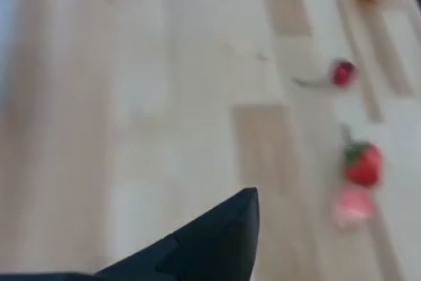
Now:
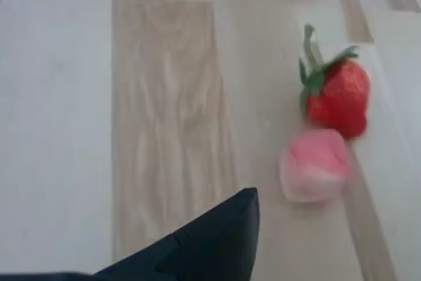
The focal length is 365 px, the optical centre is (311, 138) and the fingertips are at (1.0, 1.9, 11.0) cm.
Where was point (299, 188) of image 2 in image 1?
[343, 219]
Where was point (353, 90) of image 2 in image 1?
[372, 164]
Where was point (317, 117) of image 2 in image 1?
[352, 178]
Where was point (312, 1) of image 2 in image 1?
[344, 96]
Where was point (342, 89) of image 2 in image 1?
[367, 164]
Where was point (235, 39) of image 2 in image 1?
[301, 128]
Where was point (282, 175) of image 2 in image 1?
[332, 213]
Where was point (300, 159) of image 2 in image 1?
[341, 202]
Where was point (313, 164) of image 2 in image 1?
[349, 205]
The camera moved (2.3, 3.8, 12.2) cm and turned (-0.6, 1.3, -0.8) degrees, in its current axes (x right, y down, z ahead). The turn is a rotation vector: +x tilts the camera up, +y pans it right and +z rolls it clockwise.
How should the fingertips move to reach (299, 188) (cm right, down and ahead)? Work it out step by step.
In image 1: (343, 219)
Lens distortion: small, but the shift is too small to rely on once the turn is undone
Depth: about 14.1 cm
Right of the camera = (x - centre x) * depth / focal length = (299 - 311) * 14.1 / 365 = -0.5 cm
Down from the camera = (y - centre y) * depth / focal length = (188 - 138) * 14.1 / 365 = 1.9 cm
Offset = (right, down, depth) - fingertips = (-0.5, 1.9, 14.1) - (1.0, 1.9, 11.0) = (-1.5, 0.0, 3.1) cm
Between the fingers? no
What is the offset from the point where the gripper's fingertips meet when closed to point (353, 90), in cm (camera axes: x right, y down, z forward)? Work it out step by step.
In image 1: (372, 164)
Lens distortion: small
Without the rotation = (372, 164) rotated by (0.6, -1.3, 0.8) degrees = (363, 161)
Disparity in y = 161 - 90 = 71 px
Pixels from centre = 161 - 138 = 23 px
Depth = (focal length * move down - pixels from centre * move ahead) / disparity = (365 * 3.8 - 23 * 12.2) / 71 = (1387 - 280.6) / 71 = 1106.4 / 71 = 15.6 cm
Right of the camera = (x - centre x) * depth / focal length = (353 - 311) * 15.6 / 365 = 1.8 cm
Down from the camera = (y - centre y) * depth / focal length = (90 - 138) * 15.6 / 365 = -2.1 cm
Offset = (right, down, depth) - fingertips = (1.8, -2.1, 15.6) - (1.0, 1.9, 11.0) = (0.8, -4.0, 4.6) cm
Between the fingers? no
